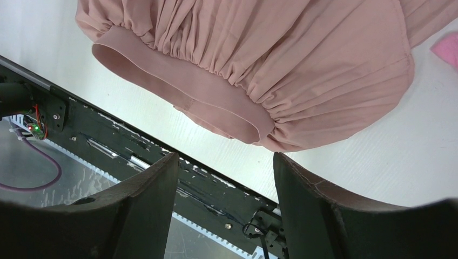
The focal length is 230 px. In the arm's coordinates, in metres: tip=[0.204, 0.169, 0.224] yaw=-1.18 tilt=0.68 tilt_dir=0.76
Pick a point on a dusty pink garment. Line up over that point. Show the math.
Dusty pink garment: pixel (285, 72)
Going straight down, the gripper lands at: (261, 112)
Offset right in the image ≈ 0.026 m
Offset up in the image ≈ 0.051 m
Image right, in the arm's axes = (cos(yaw), sin(yaw)) = (cos(-1.18), sin(-1.18)) = (0.381, -0.925)
Image up, in the arm's axes = (-sin(yaw), cos(yaw)) = (0.925, 0.381)
Move = offset right × image right + offset up × image up = 0.026 × (0.381, -0.925) + 0.051 × (0.925, 0.381) = (0.057, -0.005) m
Target = tip + move = (0.204, 0.169) + (0.057, -0.005) = (0.261, 0.164) m
Length of the move = √(0.057² + (-0.005)²) = 0.057 m
Lined up before moving (within 0.02 m)? 0.057 ≥ 0.02, so no
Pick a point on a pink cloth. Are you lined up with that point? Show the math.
Pink cloth: pixel (444, 48)
Going straight down, the gripper lands at: (261, 112)
Offset right in the image ≈ 0.205 m
Offset up in the image ≈ 0.078 m
Image right, in the arm's axes = (cos(yaw), sin(yaw)) = (cos(-1.18), sin(-1.18)) = (0.381, -0.925)
Image up, in the arm's axes = (-sin(yaw), cos(yaw)) = (0.925, 0.381)
Move = offset right × image right + offset up × image up = 0.205 × (0.381, -0.925) + 0.078 × (0.925, 0.381) = (0.150, -0.160) m
Target = tip + move = (0.204, 0.169) + (0.150, -0.160) = (0.354, 0.009) m
Length of the move = √(0.150² + (-0.160)²) = 0.219 m
Lined up (within 0.02 m)? 0.219 ≥ 0.02, so no
